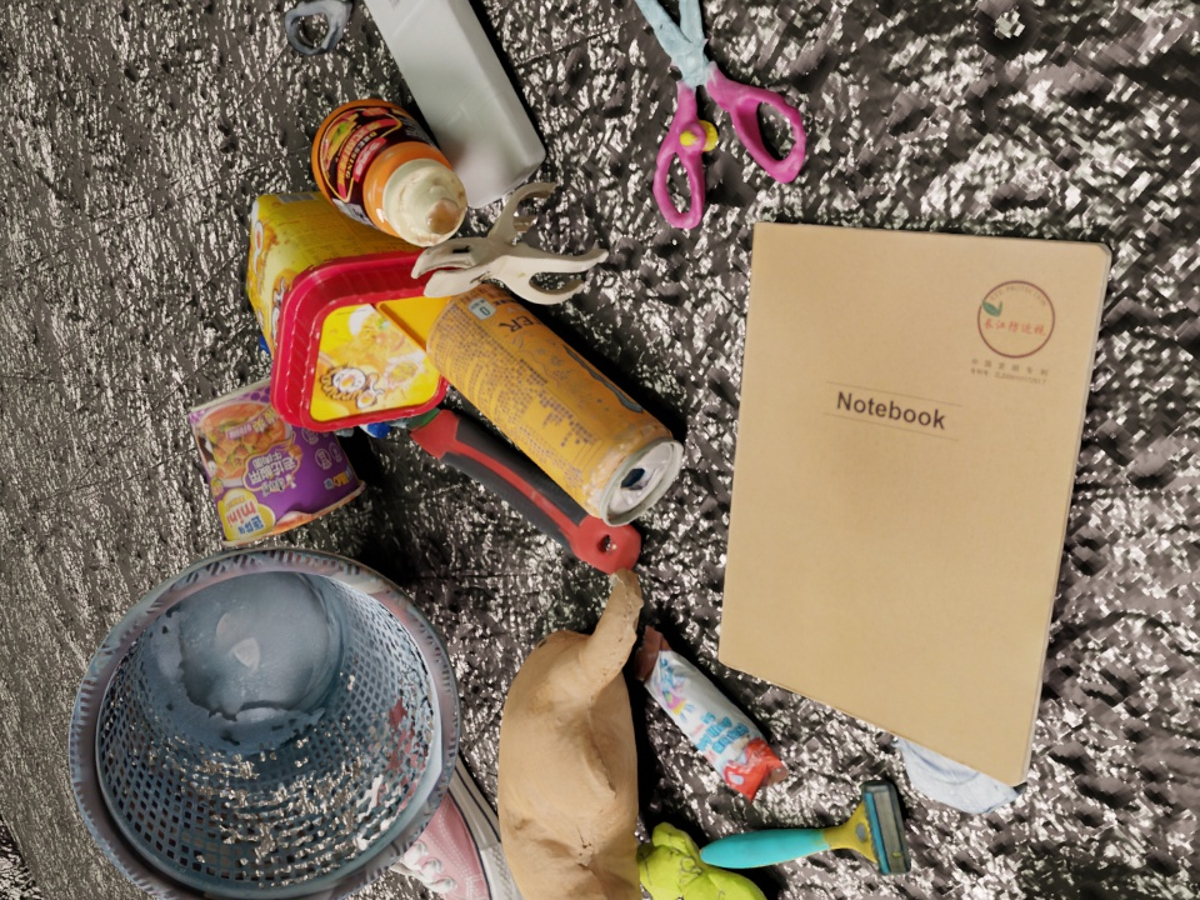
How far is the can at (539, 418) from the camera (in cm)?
60.2
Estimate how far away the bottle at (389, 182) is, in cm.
60.7
